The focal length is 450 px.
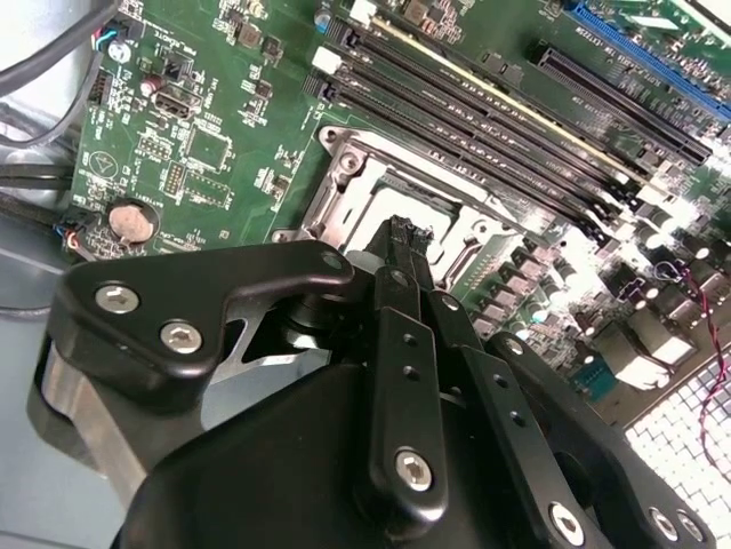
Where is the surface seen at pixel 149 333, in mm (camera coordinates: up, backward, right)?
(-10, -70, -34)

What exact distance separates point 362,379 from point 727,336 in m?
0.218

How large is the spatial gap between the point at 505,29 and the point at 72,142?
19.4cm

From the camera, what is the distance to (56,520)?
14.7 cm

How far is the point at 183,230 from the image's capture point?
21.9 cm

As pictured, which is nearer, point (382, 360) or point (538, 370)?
point (382, 360)

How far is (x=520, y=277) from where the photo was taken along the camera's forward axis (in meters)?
0.228

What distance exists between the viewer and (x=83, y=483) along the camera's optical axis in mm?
160

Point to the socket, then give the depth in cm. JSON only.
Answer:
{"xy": [377, 173], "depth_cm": 19.7}

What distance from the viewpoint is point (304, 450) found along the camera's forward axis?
6.9 cm

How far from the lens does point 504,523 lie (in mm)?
70

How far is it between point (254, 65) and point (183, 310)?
13.5 centimetres

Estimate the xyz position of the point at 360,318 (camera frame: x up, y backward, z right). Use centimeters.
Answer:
(-1.2, -11.5, -0.1)

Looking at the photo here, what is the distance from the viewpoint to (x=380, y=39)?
0.171 m

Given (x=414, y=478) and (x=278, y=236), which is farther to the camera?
(x=278, y=236)

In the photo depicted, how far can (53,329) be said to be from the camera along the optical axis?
7.1cm

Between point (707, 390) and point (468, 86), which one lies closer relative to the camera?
point (468, 86)

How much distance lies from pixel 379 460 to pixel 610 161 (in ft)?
0.550
